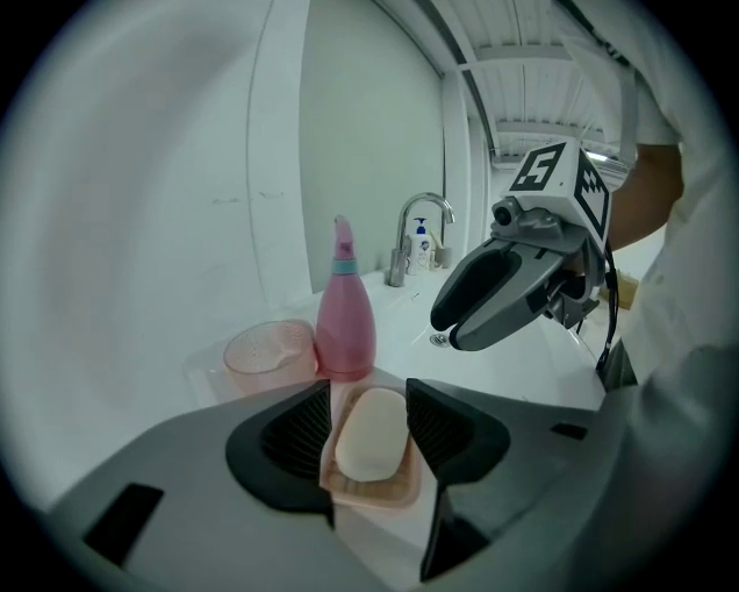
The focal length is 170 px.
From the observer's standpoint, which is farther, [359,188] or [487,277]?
[359,188]

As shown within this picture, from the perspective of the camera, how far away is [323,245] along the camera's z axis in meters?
0.53

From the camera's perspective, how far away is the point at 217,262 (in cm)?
20.9

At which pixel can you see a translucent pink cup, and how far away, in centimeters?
[271,351], 17.4 centimeters

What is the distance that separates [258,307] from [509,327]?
13.15 inches

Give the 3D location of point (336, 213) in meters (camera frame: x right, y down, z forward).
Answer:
(-0.107, -0.268, 0.534)

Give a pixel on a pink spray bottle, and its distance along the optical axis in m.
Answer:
(345, 311), 0.189 m

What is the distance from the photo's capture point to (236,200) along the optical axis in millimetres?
206

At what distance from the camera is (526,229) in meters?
0.12

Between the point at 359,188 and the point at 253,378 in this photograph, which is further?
the point at 359,188

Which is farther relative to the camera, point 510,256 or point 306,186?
point 306,186

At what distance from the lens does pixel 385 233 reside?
2.505ft

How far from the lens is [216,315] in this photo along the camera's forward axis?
221mm

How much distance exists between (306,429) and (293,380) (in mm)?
70

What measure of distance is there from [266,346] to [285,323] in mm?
34

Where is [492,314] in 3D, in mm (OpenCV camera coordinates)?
(82, 12, 103)

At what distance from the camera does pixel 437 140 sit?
108.0cm

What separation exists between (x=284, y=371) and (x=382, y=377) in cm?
14.2

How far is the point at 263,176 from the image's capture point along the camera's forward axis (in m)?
0.22

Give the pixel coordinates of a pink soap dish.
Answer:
[375,490]
